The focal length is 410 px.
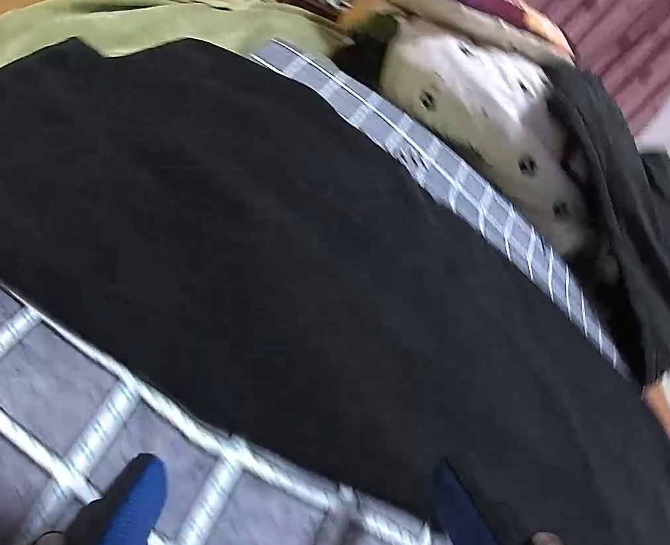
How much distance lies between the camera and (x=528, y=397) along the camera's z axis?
0.21 meters

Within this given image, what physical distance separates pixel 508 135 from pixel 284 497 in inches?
21.57

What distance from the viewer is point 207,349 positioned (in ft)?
0.42

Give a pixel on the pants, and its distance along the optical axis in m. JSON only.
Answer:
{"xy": [209, 262], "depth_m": 0.147}

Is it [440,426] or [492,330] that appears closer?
[440,426]

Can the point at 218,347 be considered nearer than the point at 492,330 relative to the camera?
Yes

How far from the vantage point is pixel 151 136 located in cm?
17.1

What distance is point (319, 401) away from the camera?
0.453ft

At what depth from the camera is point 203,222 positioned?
0.16 metres

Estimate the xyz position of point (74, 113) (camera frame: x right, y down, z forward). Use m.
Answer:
(-0.114, -0.080, 0.148)

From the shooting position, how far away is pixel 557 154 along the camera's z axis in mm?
520

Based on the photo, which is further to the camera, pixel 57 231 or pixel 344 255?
pixel 344 255

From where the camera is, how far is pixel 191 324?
0.424ft

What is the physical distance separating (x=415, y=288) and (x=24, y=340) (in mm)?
174

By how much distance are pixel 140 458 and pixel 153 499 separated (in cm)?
1.1

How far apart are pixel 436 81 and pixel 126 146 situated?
492 millimetres

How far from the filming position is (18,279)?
103mm

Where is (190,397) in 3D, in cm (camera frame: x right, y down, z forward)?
(-4.5, 3.8, 11.7)
